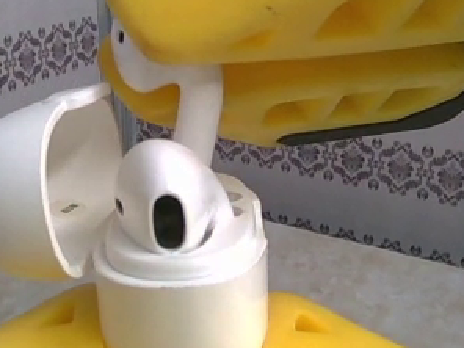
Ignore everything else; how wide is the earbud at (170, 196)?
12 mm
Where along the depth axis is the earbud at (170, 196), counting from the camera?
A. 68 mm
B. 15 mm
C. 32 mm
A
